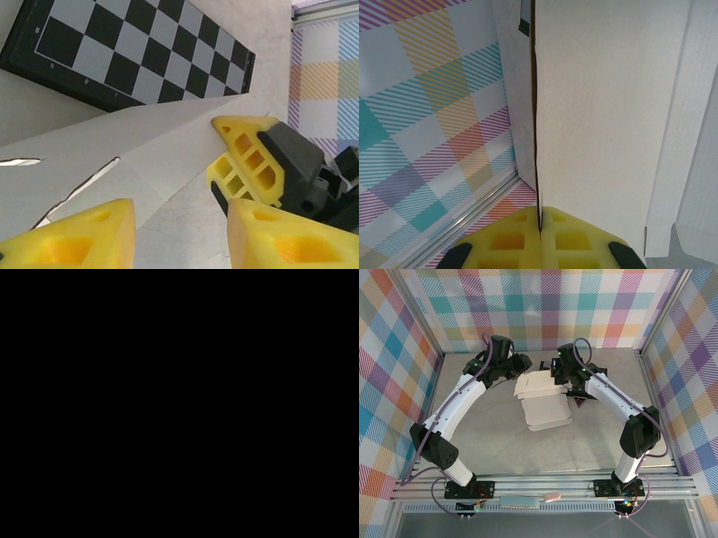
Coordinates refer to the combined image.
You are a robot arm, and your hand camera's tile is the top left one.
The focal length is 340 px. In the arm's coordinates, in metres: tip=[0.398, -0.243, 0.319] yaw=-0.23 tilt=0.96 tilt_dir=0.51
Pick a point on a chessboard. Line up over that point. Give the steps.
Chessboard: at (136, 23)
Going straight down, the gripper lands at: (84, 194)
Offset right in the image ≈ 0.179 m
Offset up in the image ≈ 0.154 m
Image right, in the arm's axes = (cos(yaw), sin(yaw)) = (cos(-0.23), sin(-0.23)) = (0.974, -0.228)
Image up, in the arm's axes = (-sin(yaw), cos(yaw)) = (0.228, 0.974)
Move = offset right * image right + offset up * image up = 0.179 * (0.974, -0.228) + 0.154 * (0.228, 0.974) = (0.209, 0.109) m
Target = tip + move = (0.398, -0.243) + (0.209, 0.109) = (0.607, -0.134) m
Length of the move = sqrt(0.209^2 + 0.109^2) = 0.236 m
Lined up already (within 0.02 m)? 0.236 >= 0.02, so no
